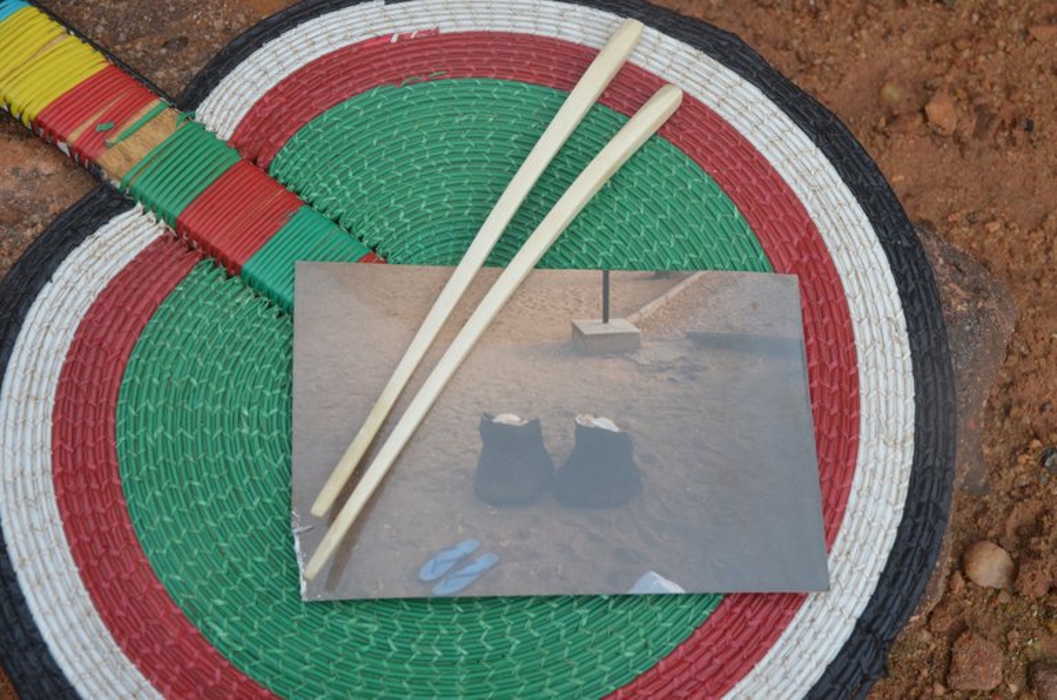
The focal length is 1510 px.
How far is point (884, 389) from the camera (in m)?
0.47
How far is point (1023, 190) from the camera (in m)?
0.57
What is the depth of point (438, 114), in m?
0.48
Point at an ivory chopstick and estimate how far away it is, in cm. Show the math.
Position in the image: (485, 246)
Edge pixels: (311, 510), (633, 19)
Size in the image = √((633 - 311)² + (510 - 19)²) = 587 px
Real size ≈ 17.8 cm
Depth = focal length · real size / size in the image = 1510 · 17.8 / 587 = 45.8 cm
